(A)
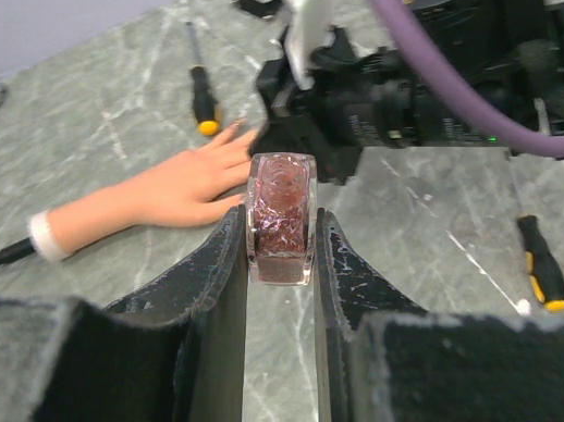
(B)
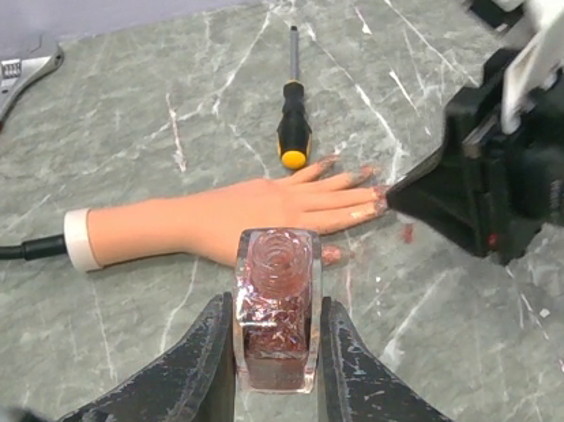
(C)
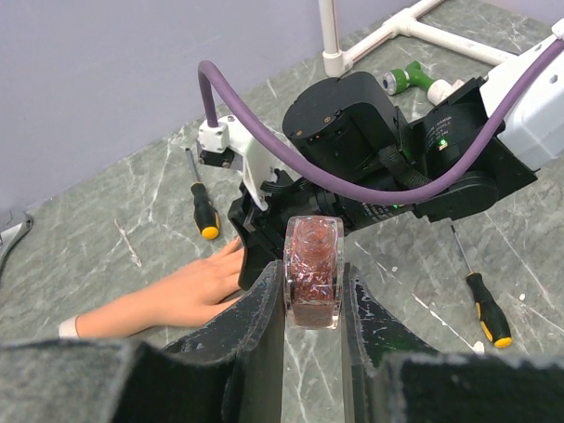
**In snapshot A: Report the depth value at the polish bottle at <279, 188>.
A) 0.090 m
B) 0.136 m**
B

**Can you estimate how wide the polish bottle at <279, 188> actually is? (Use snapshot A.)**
0.018 m

